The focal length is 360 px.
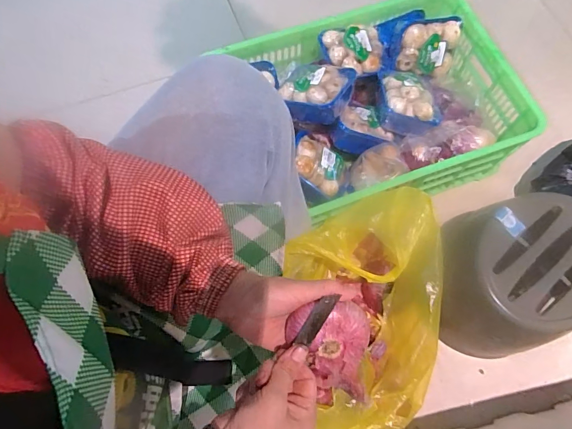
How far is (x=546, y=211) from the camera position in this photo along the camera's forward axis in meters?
0.602

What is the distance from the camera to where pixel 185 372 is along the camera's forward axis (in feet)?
1.529

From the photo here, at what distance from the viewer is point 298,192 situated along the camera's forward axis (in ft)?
1.812

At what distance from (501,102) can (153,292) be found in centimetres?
79.6

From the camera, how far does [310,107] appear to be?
697mm

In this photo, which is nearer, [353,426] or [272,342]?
[272,342]

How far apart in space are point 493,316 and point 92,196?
1.865ft

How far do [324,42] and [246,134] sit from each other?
0.499m

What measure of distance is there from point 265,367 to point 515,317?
1.353 feet

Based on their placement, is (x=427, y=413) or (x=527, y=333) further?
(x=427, y=413)

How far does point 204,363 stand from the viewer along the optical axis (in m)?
0.487

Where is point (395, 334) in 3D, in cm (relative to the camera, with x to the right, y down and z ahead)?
(20.3, 22.2, 65.9)

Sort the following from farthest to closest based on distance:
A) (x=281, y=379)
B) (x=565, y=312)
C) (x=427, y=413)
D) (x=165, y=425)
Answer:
(x=427, y=413) > (x=565, y=312) > (x=165, y=425) > (x=281, y=379)

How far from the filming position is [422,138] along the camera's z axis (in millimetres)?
755

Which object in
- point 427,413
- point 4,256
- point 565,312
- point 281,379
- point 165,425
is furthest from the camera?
point 427,413

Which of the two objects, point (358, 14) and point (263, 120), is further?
point (358, 14)

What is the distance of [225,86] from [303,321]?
24.2 cm

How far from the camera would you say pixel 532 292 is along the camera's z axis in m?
0.551

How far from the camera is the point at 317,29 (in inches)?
30.50

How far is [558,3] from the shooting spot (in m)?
1.054

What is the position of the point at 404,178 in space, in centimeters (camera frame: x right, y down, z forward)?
(21.4, -6.4, 65.7)

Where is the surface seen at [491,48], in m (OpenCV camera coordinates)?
(0.420, -0.337, 0.764)

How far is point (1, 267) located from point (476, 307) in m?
0.596
